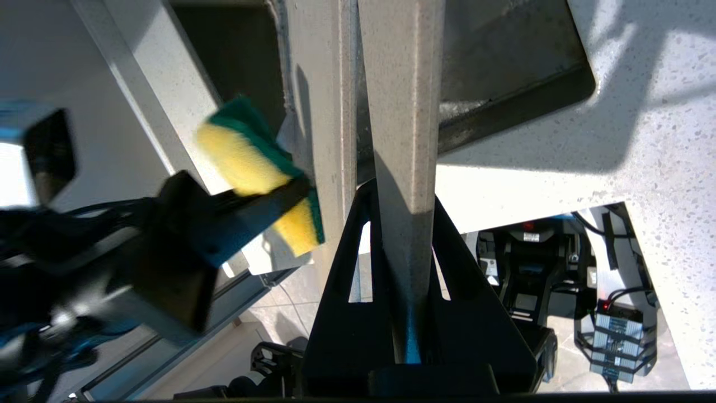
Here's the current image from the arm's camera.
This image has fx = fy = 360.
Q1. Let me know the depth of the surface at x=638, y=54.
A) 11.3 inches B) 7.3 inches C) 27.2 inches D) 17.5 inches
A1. A) 11.3 inches

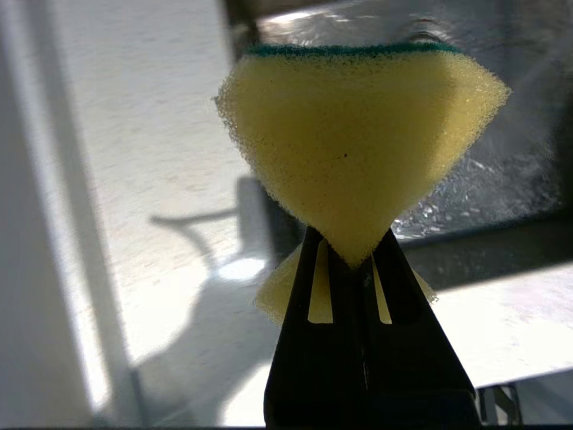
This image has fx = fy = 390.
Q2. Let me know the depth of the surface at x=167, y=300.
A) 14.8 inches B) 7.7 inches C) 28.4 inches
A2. A) 14.8 inches

